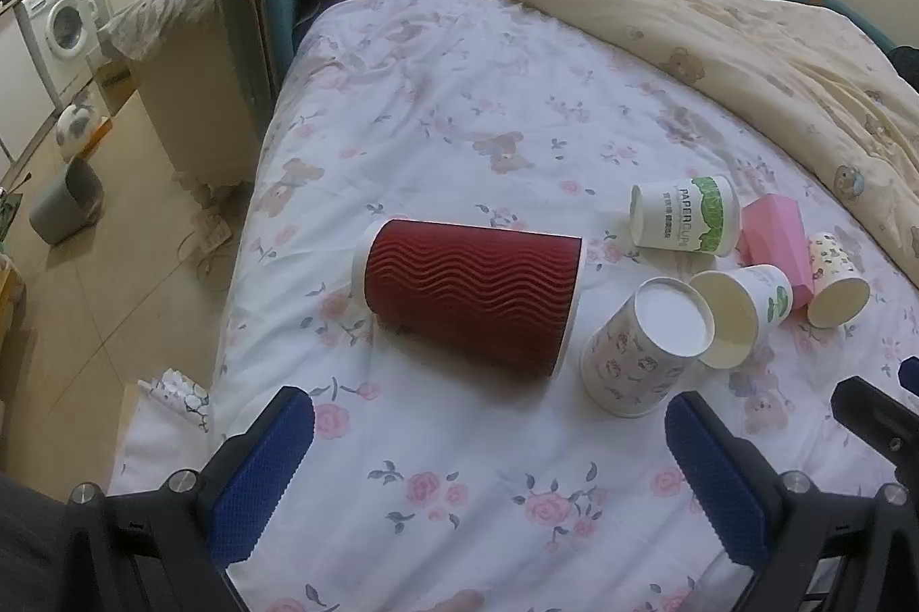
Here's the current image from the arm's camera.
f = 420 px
When the bed at x=486, y=124 and the red cup at x=469, y=307 are compared by distance to the camera, the closer is the red cup.
The breadth of the red cup at x=469, y=307 is about 2.9 inches.
